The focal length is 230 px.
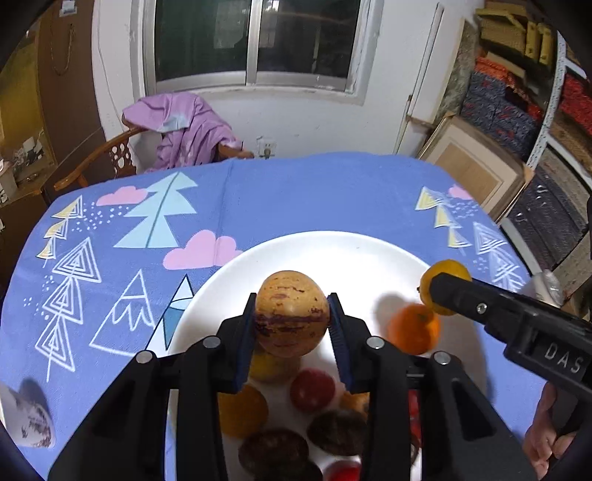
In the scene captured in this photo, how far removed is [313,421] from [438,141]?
4.781 ft

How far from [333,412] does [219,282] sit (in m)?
0.123

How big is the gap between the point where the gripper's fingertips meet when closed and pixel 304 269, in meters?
0.073

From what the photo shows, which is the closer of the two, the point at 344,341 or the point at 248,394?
the point at 344,341

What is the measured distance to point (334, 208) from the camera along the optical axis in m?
0.288

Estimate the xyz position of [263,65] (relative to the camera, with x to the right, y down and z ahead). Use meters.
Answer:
(-0.146, -0.905, 0.890)

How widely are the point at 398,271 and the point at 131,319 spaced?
0.261 meters

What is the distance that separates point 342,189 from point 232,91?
0.938 m

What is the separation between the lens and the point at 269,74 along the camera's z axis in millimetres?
929

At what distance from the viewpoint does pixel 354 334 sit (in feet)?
0.283

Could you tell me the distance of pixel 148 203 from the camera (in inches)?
10.29

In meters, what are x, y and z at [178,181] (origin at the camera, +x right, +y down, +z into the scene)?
(-0.166, -0.090, 0.293)

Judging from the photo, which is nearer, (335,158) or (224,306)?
(224,306)

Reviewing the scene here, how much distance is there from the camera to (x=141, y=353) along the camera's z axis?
6.5 cm

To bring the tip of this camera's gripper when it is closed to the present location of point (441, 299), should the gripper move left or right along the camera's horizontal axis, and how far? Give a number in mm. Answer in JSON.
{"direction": "right", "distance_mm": 87}

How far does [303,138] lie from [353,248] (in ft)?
3.562

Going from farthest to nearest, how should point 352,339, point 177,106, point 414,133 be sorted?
point 414,133, point 177,106, point 352,339

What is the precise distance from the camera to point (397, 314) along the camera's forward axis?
0.540ft

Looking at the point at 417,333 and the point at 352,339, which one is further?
the point at 417,333

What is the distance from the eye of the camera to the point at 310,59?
0.901 metres

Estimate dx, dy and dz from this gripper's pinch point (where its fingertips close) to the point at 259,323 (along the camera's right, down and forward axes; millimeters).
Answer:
(-15, 3, -29)

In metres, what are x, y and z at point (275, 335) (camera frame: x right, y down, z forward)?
(-0.007, 0.041, 0.097)

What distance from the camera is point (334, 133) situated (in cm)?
113.1

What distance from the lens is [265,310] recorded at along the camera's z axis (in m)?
0.099

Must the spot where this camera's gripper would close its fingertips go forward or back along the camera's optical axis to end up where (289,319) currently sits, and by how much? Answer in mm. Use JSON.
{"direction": "back", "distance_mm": 35}

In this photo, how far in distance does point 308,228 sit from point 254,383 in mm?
173

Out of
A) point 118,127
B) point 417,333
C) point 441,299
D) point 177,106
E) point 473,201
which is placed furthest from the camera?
point 118,127
